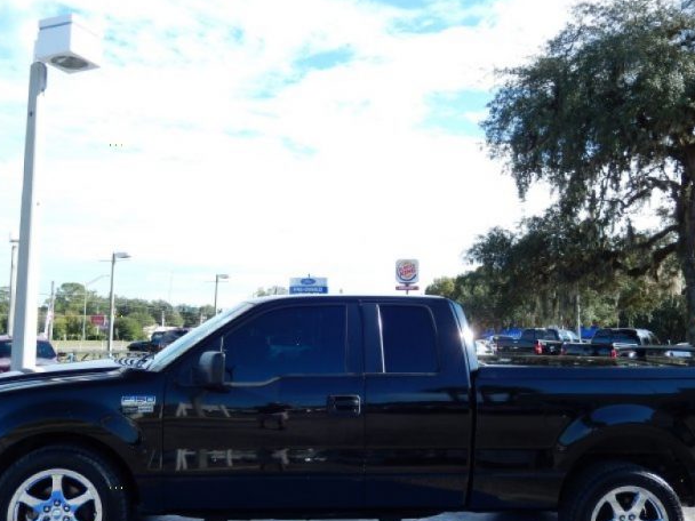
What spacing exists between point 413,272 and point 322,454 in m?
9.81

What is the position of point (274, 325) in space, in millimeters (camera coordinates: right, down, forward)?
(-501, 446, 5210)

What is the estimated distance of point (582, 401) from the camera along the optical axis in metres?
5.05

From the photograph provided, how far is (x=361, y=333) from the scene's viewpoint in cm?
523

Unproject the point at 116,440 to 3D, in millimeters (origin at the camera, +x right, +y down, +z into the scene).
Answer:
(-1488, 1158, 4849)

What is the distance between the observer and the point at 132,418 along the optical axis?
4.87m

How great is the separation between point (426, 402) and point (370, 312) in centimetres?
74

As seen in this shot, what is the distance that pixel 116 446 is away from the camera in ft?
15.9

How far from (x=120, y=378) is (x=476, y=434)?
7.80ft

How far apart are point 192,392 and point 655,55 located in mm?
15128

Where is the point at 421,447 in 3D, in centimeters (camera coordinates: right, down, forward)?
(48, 123, 498)

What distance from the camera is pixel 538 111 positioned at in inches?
730

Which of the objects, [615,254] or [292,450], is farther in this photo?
[615,254]

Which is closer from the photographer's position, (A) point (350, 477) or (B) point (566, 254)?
(A) point (350, 477)

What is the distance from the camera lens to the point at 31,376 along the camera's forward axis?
537 centimetres

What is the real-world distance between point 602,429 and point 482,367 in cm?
87

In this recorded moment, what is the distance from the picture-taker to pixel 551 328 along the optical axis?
1476 inches

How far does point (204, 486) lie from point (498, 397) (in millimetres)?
2016

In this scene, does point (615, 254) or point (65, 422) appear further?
point (615, 254)

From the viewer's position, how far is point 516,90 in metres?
19.4

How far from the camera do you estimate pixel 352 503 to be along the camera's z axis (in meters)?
4.97
